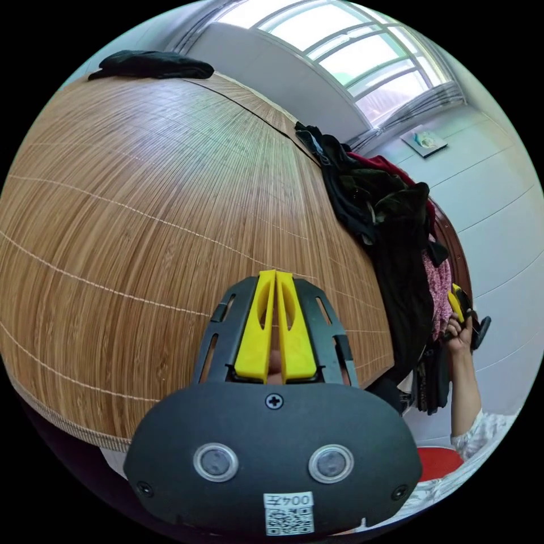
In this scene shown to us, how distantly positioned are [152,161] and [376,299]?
1.806ft

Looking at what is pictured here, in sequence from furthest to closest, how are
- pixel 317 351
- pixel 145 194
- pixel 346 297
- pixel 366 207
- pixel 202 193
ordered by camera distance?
pixel 366 207 → pixel 346 297 → pixel 202 193 → pixel 145 194 → pixel 317 351

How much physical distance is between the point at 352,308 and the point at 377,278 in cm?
30.2

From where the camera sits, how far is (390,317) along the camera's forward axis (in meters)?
0.425

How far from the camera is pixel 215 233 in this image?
0.142m

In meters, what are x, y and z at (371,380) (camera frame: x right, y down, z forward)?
(0.192, 0.202, 0.241)

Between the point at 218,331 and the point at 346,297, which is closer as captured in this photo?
the point at 218,331

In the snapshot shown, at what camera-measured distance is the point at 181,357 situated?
3.53 inches

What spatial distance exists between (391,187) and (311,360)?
72.7cm

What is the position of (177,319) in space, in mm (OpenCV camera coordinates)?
(-67, 29, 98)

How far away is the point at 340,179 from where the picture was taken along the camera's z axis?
50.3 cm

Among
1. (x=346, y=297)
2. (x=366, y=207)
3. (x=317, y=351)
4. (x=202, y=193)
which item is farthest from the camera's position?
(x=366, y=207)

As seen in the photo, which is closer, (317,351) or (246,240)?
(317,351)

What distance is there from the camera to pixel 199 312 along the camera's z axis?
0.362 feet

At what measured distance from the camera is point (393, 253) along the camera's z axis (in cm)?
46.4

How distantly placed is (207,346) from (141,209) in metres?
0.123

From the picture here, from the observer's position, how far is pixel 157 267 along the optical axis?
0.099 metres

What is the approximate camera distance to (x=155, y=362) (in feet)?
0.254

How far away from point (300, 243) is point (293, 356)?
187mm

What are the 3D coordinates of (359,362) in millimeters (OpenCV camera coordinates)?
(147, 147, 229)

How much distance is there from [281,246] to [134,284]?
16.2 centimetres

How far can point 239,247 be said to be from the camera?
0.157 meters

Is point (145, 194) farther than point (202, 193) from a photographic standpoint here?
No
